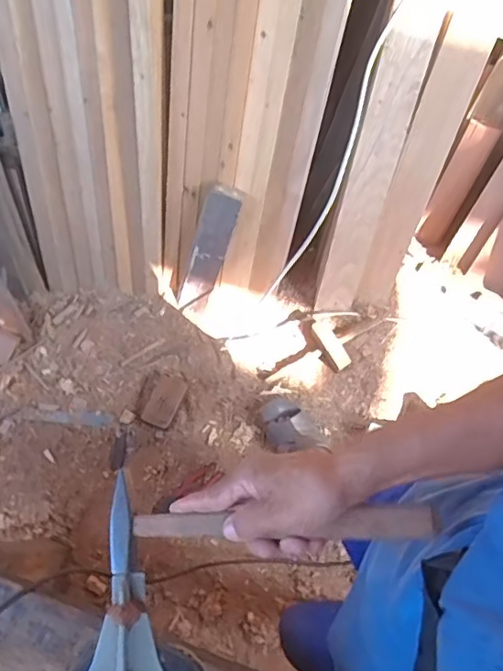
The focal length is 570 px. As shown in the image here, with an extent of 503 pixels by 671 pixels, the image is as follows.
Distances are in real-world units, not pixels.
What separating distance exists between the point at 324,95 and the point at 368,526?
34.65 inches

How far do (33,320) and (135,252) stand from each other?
320mm

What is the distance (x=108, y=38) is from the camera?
1024 millimetres

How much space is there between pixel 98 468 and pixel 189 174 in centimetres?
70.6

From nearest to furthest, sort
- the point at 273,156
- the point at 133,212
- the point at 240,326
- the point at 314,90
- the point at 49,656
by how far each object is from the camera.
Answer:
the point at 49,656 → the point at 314,90 → the point at 273,156 → the point at 133,212 → the point at 240,326

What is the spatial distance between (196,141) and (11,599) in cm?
91.3

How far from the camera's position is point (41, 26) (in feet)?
3.34

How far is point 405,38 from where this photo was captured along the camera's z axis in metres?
1.08

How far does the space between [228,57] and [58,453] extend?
929 millimetres

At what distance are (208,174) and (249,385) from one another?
1.692ft

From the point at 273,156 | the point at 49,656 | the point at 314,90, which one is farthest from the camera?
the point at 273,156

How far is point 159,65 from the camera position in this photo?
1.05 meters

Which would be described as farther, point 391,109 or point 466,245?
point 466,245

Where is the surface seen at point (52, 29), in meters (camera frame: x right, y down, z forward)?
(-0.354, -0.541, 1.023)

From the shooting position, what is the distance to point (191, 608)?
3.985 ft

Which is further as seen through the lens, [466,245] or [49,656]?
[466,245]

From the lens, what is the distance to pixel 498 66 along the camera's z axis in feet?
4.63

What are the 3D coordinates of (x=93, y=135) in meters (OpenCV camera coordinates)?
(-0.327, -0.414, 1.187)

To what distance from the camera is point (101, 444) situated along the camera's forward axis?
1.34m

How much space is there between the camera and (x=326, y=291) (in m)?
1.45

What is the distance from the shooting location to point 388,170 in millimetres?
1233

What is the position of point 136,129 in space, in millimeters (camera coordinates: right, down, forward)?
(-235, -418, 1172)

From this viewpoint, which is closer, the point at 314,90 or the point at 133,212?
the point at 314,90
